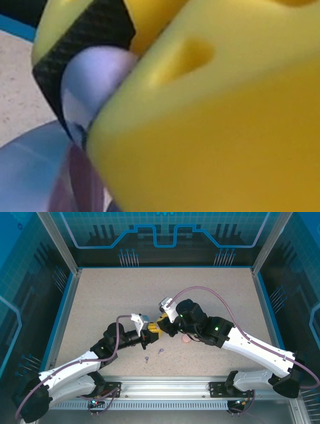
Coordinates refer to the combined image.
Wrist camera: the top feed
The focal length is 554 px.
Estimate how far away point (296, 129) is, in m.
0.049
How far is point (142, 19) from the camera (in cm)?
7.2
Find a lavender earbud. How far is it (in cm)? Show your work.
Position in the image: (96, 76)
Endpoints: (65, 120), (111, 47)
Size in the image = √((111 − 65)² + (120 − 47)²) = 86 px
Real size ≈ 1.0 cm
Distance from the camera = focal length × real size ÷ size in the image = 554 × 1.0 ÷ 86 = 6.4 cm
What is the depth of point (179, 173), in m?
0.056
